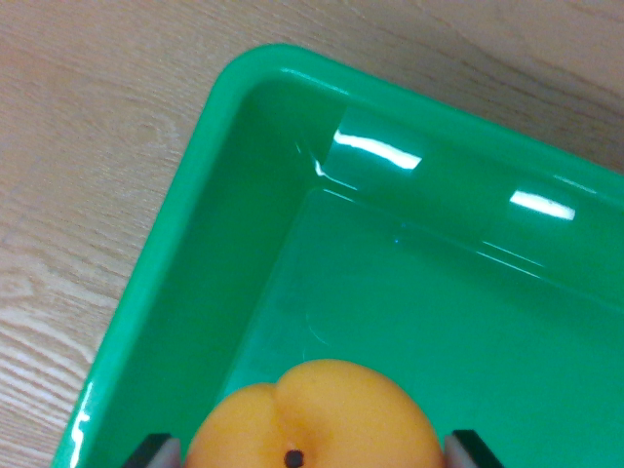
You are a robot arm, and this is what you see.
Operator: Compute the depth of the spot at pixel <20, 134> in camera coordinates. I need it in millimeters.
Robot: 351 millimeters
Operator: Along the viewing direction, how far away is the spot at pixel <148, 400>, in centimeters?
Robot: 24.5 centimeters
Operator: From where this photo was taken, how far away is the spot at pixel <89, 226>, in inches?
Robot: 13.7 inches
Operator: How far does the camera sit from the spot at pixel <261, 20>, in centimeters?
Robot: 33.8 centimeters
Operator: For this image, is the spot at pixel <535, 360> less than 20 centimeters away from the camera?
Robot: No
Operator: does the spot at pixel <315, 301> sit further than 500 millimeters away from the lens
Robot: No
